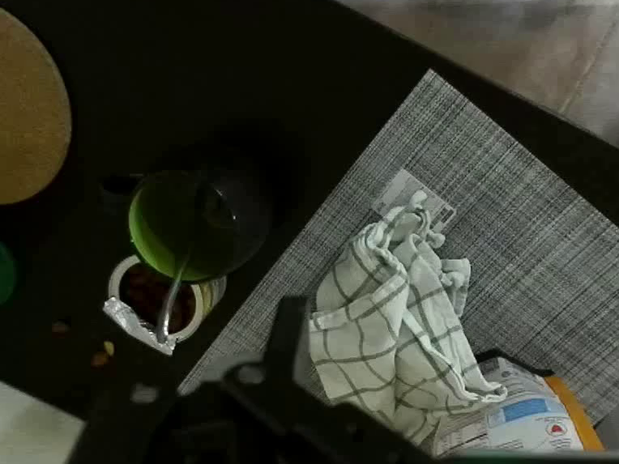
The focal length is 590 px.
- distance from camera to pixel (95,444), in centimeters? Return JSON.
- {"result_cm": 9.6}
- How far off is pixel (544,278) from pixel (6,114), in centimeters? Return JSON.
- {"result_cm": 49.8}
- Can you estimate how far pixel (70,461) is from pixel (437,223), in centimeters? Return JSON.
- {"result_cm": 44.2}
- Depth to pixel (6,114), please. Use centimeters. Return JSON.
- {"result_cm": 55.8}
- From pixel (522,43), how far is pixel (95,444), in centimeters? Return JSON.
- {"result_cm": 117.3}
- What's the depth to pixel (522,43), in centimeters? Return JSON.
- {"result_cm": 111.1}
